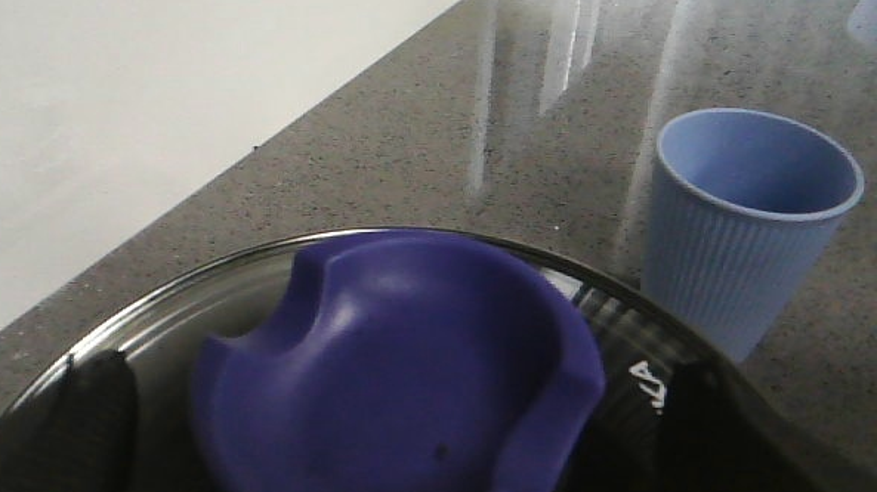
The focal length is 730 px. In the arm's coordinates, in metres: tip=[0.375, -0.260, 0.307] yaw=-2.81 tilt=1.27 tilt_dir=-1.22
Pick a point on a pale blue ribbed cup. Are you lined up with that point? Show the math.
Pale blue ribbed cup: at (753, 192)
Spot straight below the gripper: (402, 407)
Gap right in the image ≈ 0.162 m
Gap up in the image ≈ 0.206 m
Image right, in the arm's axes = (cos(yaw), sin(yaw)) = (cos(-2.81), sin(-2.81)) = (-0.946, -0.326)
Image up, in the arm's axes = (-sin(yaw), cos(yaw)) = (0.326, -0.946)
Move = gap right × image right + gap up × image up = 0.162 × (-0.946, -0.326) + 0.206 × (0.326, -0.946) = (-0.086, -0.248) m
Target = tip + move = (0.375, -0.260) + (-0.086, -0.248) = (0.289, -0.508) m
Length of the move = √((-0.086)² + (-0.248)²) = 0.262 m
Lined up (within 0.02 m)? 0.262 ≥ 0.02, so no
